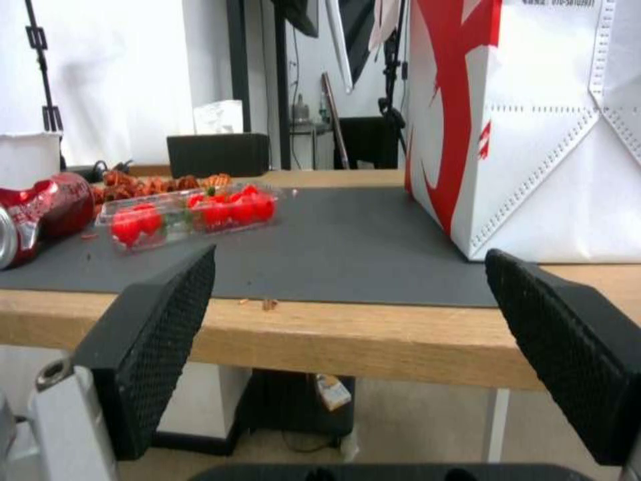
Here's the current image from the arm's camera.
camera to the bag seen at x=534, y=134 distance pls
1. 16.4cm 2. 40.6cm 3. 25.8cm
3.

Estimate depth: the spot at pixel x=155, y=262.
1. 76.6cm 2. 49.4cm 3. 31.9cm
3.

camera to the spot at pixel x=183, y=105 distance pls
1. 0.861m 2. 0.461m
1.

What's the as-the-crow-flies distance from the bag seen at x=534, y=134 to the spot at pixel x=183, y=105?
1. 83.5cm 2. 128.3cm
1.

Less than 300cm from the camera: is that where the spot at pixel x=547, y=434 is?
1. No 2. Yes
2.

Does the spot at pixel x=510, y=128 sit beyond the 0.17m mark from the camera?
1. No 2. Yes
2.

